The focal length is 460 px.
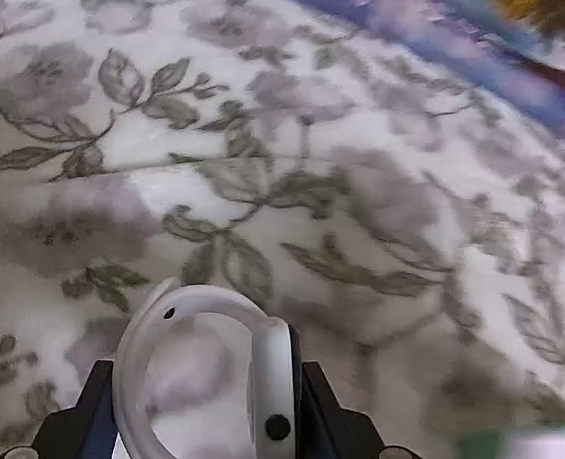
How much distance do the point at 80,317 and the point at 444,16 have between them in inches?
12.99

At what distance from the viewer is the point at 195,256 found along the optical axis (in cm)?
20.4

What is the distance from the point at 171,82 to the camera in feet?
0.83

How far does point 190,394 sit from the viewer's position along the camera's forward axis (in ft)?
0.57

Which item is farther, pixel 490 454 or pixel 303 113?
pixel 303 113

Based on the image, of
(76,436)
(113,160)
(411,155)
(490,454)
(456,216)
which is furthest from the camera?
(411,155)

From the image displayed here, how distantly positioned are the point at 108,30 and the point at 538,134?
35.2cm

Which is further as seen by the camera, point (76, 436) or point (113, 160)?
point (113, 160)

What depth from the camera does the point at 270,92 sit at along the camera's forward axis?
10.67 inches

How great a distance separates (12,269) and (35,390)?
2.23 inches

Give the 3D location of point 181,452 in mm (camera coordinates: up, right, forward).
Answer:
(-89, -38, 163)

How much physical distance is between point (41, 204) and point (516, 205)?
0.967ft

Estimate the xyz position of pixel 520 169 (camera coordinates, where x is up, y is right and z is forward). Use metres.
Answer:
(0.047, 0.183, 0.312)

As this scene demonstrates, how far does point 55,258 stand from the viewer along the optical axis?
7.28 inches

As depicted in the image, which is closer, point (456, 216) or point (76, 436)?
point (76, 436)

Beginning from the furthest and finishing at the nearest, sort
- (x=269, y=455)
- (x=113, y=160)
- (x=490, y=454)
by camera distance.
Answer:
(x=113, y=160) → (x=490, y=454) → (x=269, y=455)

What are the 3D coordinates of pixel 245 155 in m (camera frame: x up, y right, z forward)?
(0.040, -0.019, 0.241)

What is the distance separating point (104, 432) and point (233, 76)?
22.9cm

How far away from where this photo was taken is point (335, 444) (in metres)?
0.08

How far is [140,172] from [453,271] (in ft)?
0.58

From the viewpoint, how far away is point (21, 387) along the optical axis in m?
0.15

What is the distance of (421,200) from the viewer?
249 millimetres

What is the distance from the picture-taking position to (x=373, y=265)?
0.23 metres
